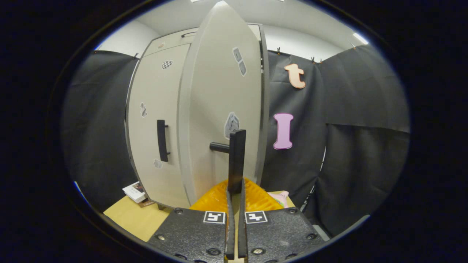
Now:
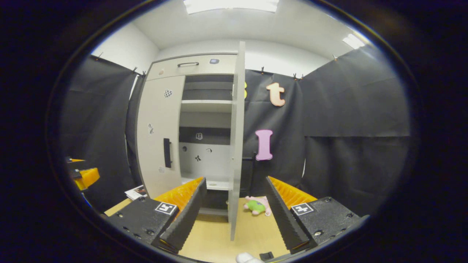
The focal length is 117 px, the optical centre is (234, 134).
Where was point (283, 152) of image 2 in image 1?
[303, 140]
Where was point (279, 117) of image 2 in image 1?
[299, 100]
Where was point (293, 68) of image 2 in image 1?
[310, 53]
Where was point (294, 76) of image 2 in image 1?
[312, 59]
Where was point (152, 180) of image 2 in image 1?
[148, 175]
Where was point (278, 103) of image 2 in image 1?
[298, 85]
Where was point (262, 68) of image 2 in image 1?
[278, 49]
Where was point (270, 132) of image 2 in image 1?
[290, 116]
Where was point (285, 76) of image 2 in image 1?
[303, 59]
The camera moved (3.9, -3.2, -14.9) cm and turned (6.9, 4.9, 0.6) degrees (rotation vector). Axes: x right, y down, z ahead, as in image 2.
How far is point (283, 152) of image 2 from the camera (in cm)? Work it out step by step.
Same point in image 1: (303, 140)
Lens distortion: too large to triangulate
Depth ≈ 107.1 cm
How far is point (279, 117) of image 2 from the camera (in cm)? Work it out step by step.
Same point in image 1: (299, 100)
Lens distortion: too large to triangulate
Depth ≈ 104.8 cm
